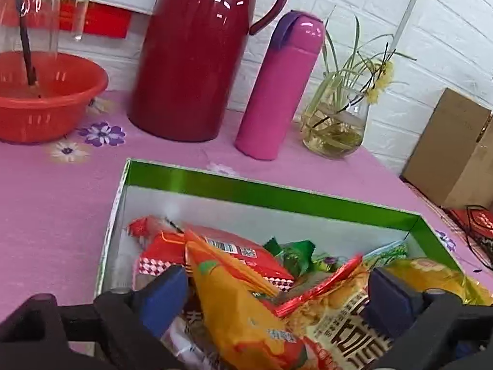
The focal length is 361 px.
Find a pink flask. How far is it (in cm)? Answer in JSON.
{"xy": [280, 84], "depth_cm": 43.1}
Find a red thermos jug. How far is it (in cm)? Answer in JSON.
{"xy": [204, 36], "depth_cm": 39.6}
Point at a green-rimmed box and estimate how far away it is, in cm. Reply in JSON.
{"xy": [270, 191], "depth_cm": 28.7}
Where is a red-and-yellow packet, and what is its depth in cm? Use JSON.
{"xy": [348, 333], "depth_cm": 17.4}
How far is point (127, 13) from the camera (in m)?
0.425
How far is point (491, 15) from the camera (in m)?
0.687
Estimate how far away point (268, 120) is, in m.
0.455
